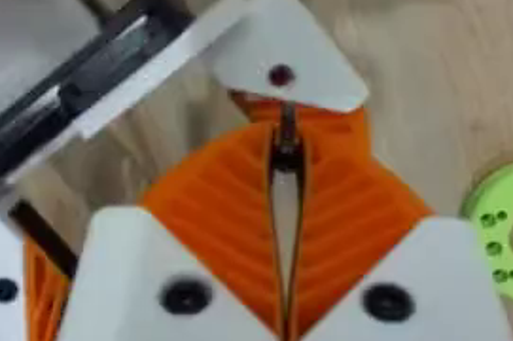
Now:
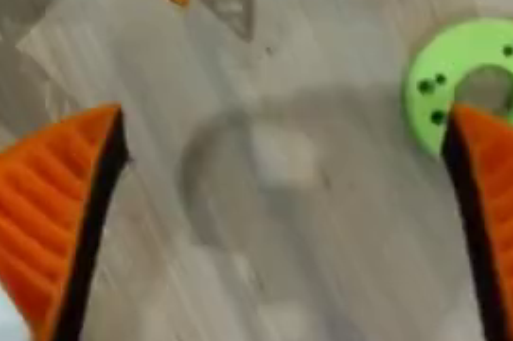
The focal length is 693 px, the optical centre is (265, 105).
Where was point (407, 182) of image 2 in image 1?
hidden
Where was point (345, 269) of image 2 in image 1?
out of view
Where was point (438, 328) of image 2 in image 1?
out of view
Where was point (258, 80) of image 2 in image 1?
hidden
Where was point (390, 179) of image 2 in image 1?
hidden
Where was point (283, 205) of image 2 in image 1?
hidden
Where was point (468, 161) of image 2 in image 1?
on the gripper
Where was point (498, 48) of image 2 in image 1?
out of view
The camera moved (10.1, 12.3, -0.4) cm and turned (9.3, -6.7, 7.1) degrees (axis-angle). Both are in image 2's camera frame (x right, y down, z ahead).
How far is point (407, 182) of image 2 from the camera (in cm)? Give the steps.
Match in image 1: hidden, so can't triangulate
Depth: about 40.4 cm
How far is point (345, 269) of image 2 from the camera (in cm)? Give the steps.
Match in image 1: out of view, so can't triangulate
Depth: about 40.9 cm
